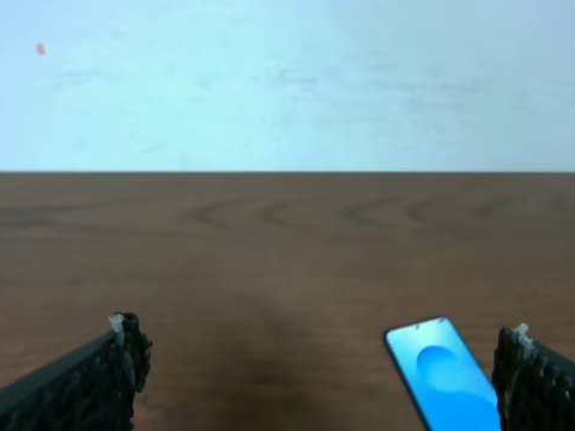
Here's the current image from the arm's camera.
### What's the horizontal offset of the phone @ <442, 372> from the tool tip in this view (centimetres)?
Best guess: 10.8 centimetres right.

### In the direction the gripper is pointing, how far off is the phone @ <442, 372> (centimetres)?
It's 18.4 centimetres.

